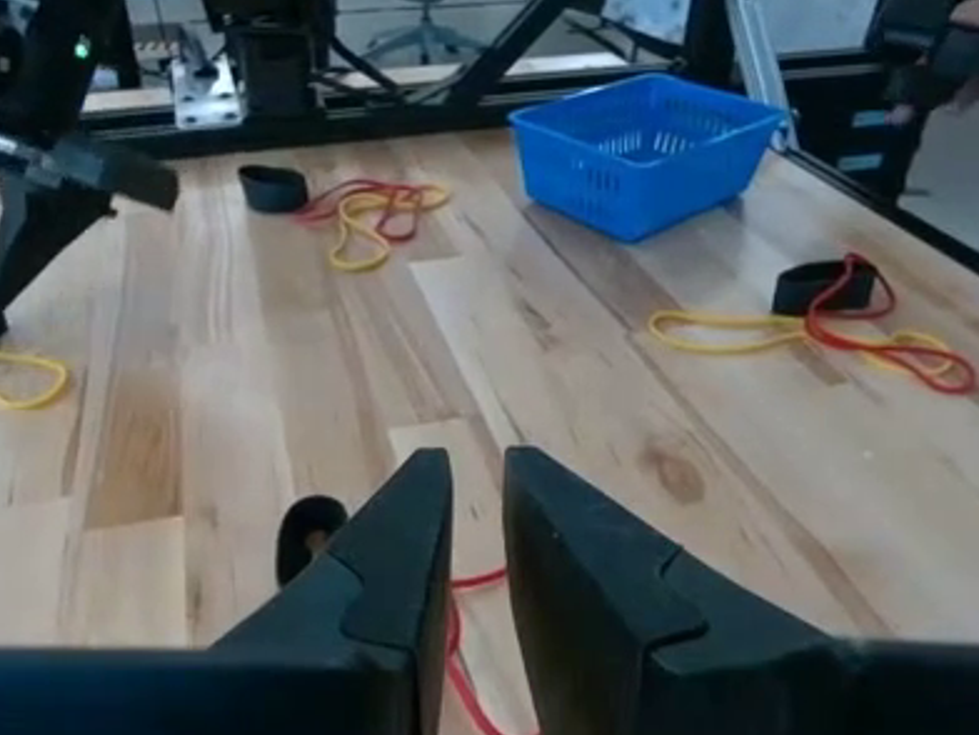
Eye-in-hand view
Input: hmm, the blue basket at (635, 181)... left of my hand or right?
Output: right
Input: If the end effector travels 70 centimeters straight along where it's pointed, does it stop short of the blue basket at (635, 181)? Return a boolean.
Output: false
